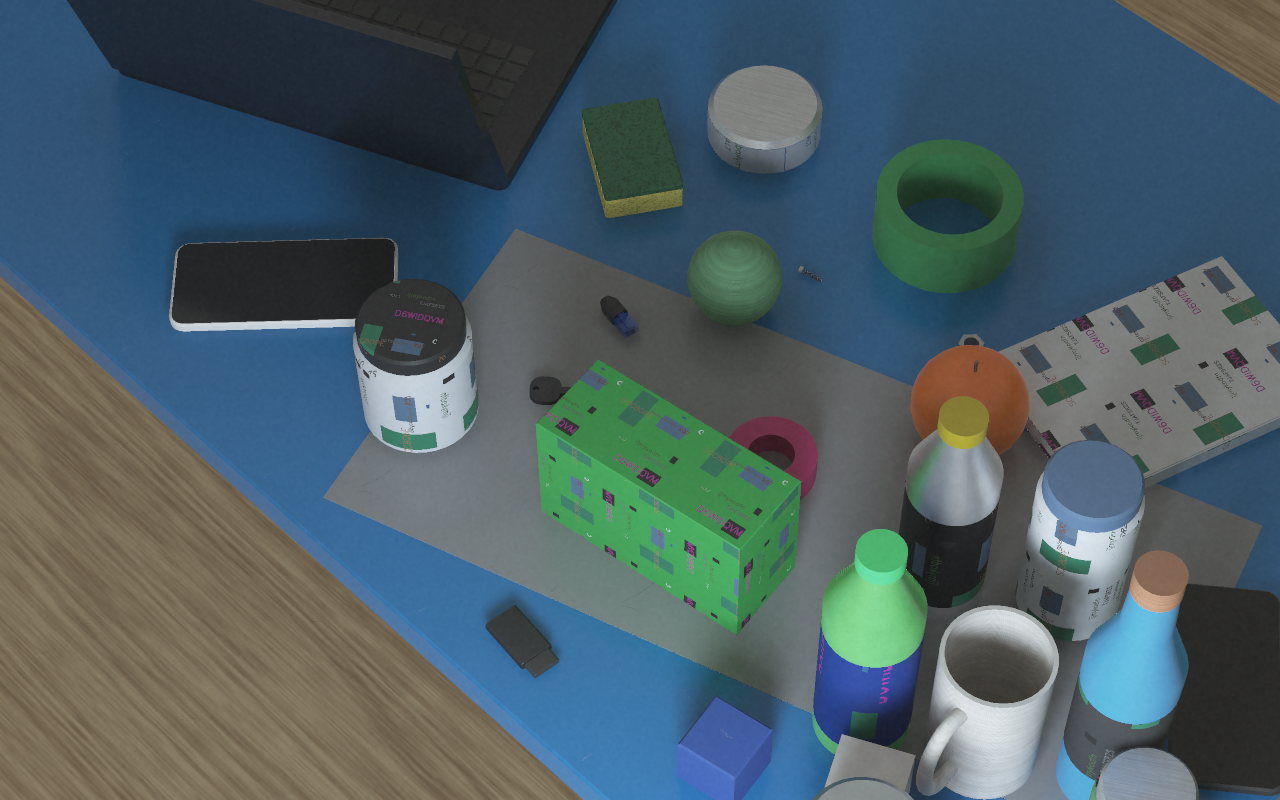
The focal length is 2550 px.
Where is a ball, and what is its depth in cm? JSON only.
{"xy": [734, 277], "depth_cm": 175.9}
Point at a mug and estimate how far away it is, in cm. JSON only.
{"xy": [977, 729], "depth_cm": 151.9}
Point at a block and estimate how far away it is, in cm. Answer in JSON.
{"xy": [724, 751], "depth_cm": 155.9}
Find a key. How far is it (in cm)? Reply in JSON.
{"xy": [546, 390], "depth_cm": 177.2}
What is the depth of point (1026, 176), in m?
1.892
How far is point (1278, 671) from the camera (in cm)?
162.8
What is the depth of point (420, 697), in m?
2.712
